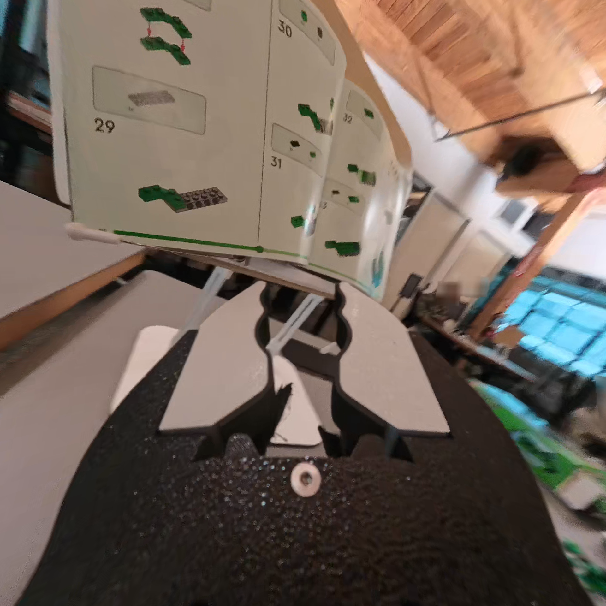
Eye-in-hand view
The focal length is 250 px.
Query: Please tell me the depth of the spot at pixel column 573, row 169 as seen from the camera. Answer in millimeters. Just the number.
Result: 3213
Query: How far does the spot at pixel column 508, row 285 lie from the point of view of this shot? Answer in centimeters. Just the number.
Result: 339.7
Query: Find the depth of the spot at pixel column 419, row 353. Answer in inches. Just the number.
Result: 3.3
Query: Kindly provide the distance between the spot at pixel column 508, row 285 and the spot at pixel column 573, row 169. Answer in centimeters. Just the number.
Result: 161.2
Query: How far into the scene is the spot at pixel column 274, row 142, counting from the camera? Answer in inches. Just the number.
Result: 6.6
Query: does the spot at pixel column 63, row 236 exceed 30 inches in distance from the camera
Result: No.
